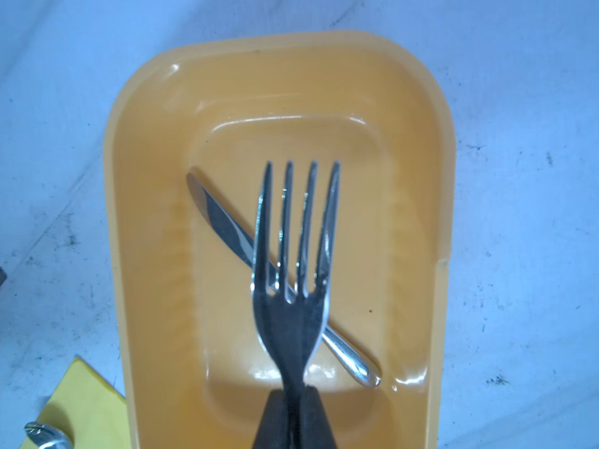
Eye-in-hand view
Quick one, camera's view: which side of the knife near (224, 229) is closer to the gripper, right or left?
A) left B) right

B)

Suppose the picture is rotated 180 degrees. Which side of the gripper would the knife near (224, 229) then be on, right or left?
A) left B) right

B)

